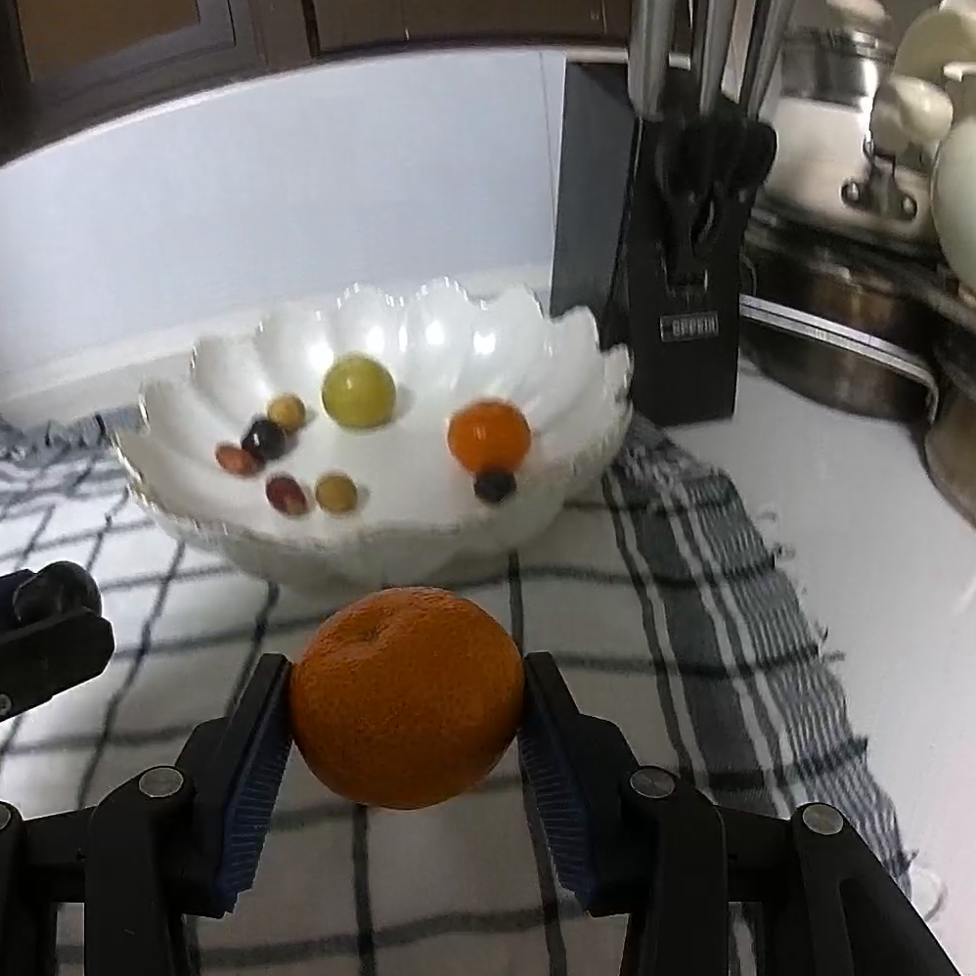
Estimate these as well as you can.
Depth of the white scalloped bowl from the viewer? Answer in a sentence.
The camera sees the white scalloped bowl at a depth of 41 cm.
The green round fruit @ <355, 390> width? Answer in a sentence.
The span of the green round fruit @ <355, 390> from edge to edge is 5 cm.
Hey, how wide's the round orange fruit @ <491, 438>? Answer in a sentence.
The round orange fruit @ <491, 438> is roughly 5 cm across.
How long would a straight line from the large orange @ <404, 694> to the white scalloped bowl @ <453, 350> be? Answer in a sentence.
The distance from the large orange @ <404, 694> to the white scalloped bowl @ <453, 350> is 34 cm.
